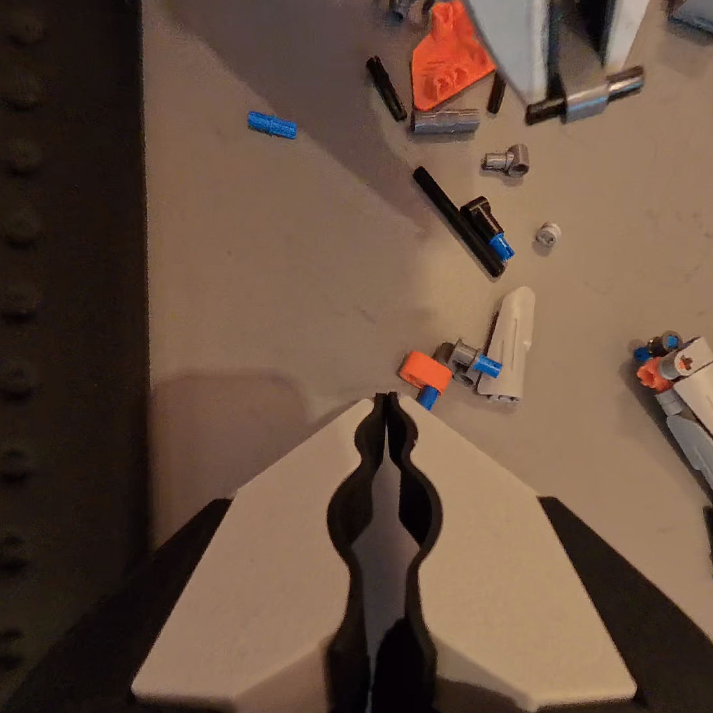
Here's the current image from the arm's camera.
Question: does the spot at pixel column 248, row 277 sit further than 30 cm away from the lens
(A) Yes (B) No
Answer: B

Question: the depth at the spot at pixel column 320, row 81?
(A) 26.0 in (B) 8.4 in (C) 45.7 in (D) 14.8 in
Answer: B

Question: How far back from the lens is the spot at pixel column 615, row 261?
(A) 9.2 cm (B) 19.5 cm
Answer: B

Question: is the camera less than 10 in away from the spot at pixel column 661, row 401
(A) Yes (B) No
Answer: A

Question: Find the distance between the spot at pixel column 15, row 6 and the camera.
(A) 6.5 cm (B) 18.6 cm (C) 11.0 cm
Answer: B

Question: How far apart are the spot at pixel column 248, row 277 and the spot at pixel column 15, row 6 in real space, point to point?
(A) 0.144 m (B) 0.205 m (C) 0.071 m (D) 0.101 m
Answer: D

